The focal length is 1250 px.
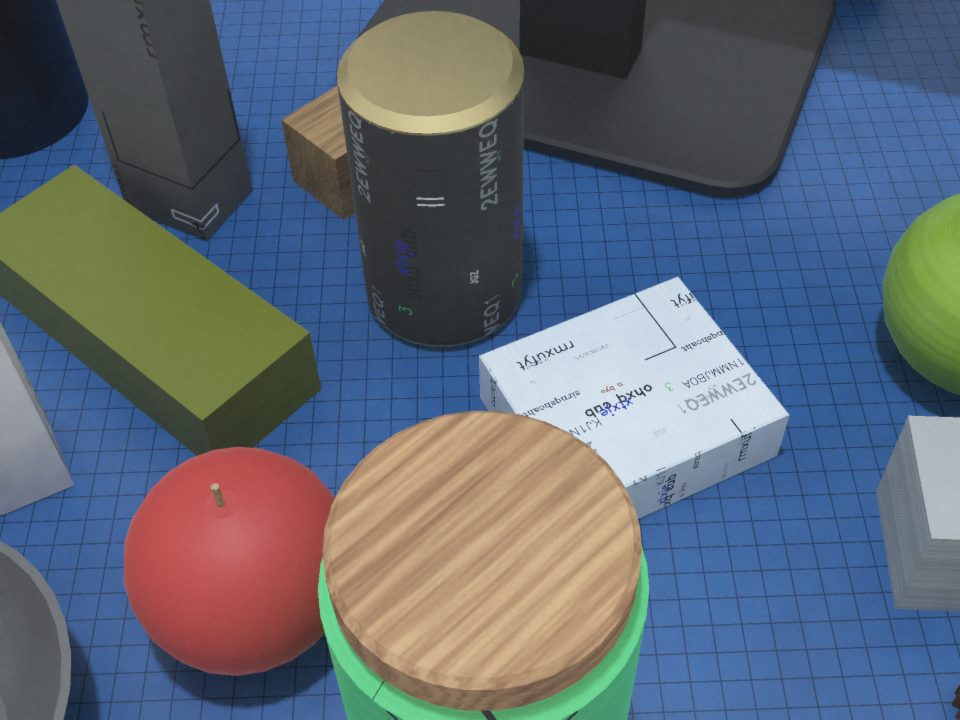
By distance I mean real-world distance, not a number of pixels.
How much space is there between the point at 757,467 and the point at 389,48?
20.7cm

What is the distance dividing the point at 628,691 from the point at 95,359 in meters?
0.277

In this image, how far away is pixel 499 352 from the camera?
474mm

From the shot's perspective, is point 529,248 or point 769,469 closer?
point 769,469

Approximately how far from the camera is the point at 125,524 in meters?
0.463

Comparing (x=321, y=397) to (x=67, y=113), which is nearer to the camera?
(x=321, y=397)

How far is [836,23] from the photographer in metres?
0.641

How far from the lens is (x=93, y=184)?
52.5 centimetres

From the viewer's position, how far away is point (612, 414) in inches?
17.92

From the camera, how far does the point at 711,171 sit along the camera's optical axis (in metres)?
0.560

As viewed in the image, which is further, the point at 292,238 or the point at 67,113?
the point at 67,113

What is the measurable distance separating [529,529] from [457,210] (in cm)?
18.7

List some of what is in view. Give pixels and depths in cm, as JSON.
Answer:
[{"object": "box", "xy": [643, 393], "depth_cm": 46.1}, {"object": "jar", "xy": [483, 576], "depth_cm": 28.0}]

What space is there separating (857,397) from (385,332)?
19.2 centimetres

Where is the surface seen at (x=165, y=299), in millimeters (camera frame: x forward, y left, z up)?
(484, 122, 24)

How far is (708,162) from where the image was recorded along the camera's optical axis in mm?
564

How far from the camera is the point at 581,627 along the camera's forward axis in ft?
0.892

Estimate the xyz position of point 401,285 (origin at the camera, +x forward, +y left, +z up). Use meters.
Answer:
(0.484, 0.030, 0.029)
